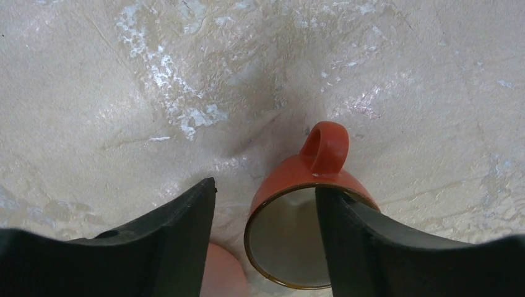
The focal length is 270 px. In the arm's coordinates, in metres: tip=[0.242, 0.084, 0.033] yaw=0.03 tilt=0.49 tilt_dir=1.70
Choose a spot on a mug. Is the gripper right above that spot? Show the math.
Mug: pixel (283, 241)
Where the gripper would land: (264, 199)
Error right in the picture: about 0.010 m
Error up in the picture: about -0.019 m
Picture right, in the arm's axes = (cos(yaw), sin(yaw)) = (cos(0.03), sin(0.03)) = (1.000, 0.030)
Picture up, in the arm's axes = (-sin(yaw), cos(yaw)) = (-0.030, 1.000)
Move = error right * picture right + error up * picture up = 0.010 * (1.000, 0.030) + (-0.019) * (-0.030, 1.000) = (0.011, -0.019) m
Goal = tip + move = (0.242, 0.084) + (0.011, -0.019) = (0.253, 0.065) m
Distance to move = sqrt(0.011^2 + (-0.019)^2) = 0.022 m
Lined up (within 0.02 m)? 0.022 >= 0.02, so no
